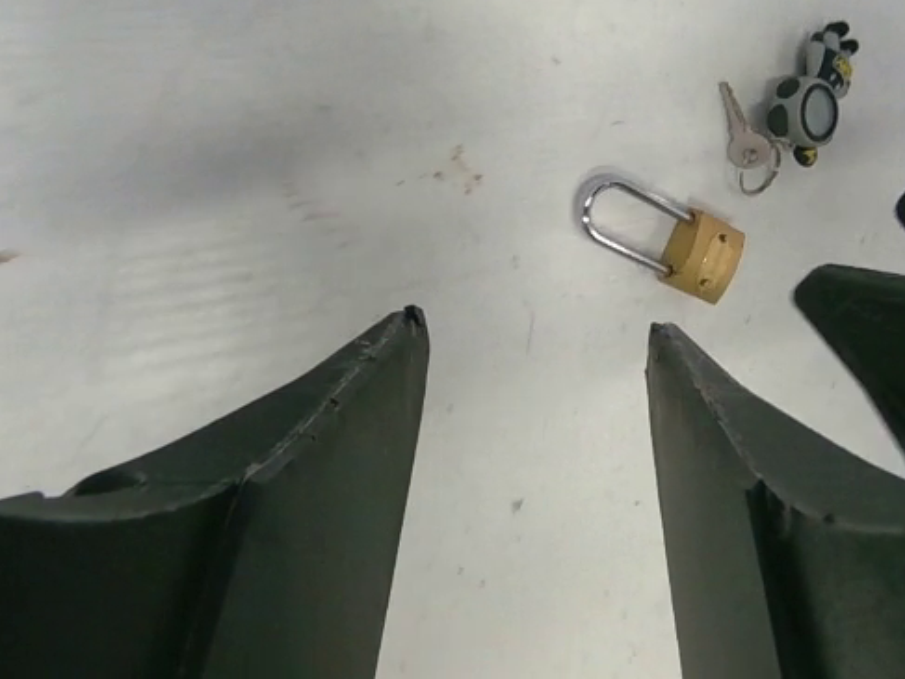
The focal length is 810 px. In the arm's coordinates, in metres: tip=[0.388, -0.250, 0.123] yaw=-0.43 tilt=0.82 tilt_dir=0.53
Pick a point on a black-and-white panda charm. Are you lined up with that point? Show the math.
Black-and-white panda charm: pixel (803, 112)
Going straight down, the gripper lands at: (356, 224)
Offset right in the image ≈ 0.161 m
Offset up in the image ≈ 0.028 m
Image right, in the arm's axes = (cos(yaw), sin(yaw)) = (cos(-0.43), sin(-0.43)) = (0.909, -0.417)
Image up, in the arm's axes = (-sin(yaw), cos(yaw)) = (0.417, 0.909)
Move = offset right · image right + offset up · image up = 0.161 · (0.909, -0.417) + 0.028 · (0.417, 0.909) = (0.158, -0.042) m
Goal = tip + move = (0.388, -0.250) + (0.158, -0.042) = (0.546, -0.292) m
Distance to move = √(0.158² + (-0.042)²) = 0.163 m
Lined up (within 0.02 m)? 0.163 ≥ 0.02, so no
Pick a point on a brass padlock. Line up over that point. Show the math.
Brass padlock: pixel (699, 261)
Going straight down, the gripper lands at: (356, 224)
Offset right in the image ≈ 0.124 m
Offset up in the image ≈ -0.026 m
Image right, in the arm's axes = (cos(yaw), sin(yaw)) = (cos(-0.43), sin(-0.43)) = (0.909, -0.417)
Image up, in the arm's axes = (-sin(yaw), cos(yaw)) = (0.417, 0.909)
Move = offset right · image right + offset up · image up = 0.124 · (0.909, -0.417) + (-0.026) · (0.417, 0.909) = (0.102, -0.075) m
Goal = tip + move = (0.388, -0.250) + (0.102, -0.075) = (0.490, -0.325) m
Distance to move = √(0.102² + (-0.075)²) = 0.127 m
Lined up to begin with (within 0.02 m)? 0.127 ≥ 0.02, so no
